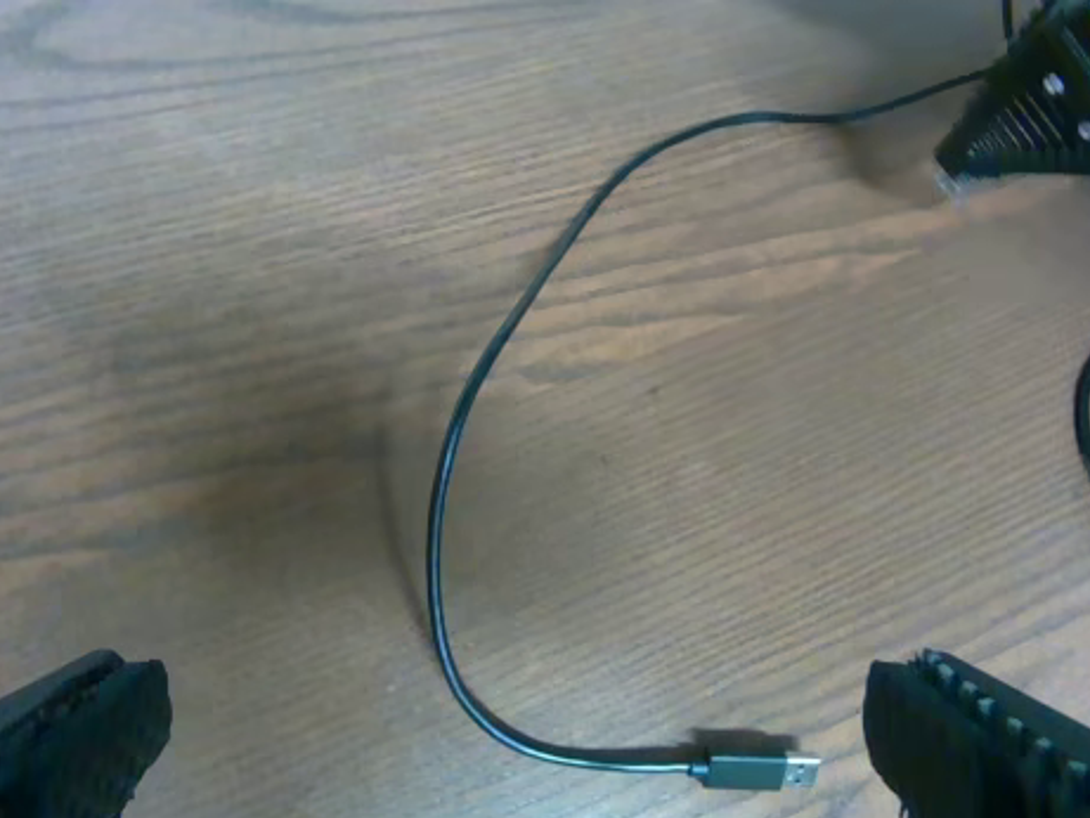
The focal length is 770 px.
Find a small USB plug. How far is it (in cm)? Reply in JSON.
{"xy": [764, 771], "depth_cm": 26.3}
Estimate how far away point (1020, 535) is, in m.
0.317
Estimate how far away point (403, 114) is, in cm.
36.5
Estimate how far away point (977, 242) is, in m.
0.379
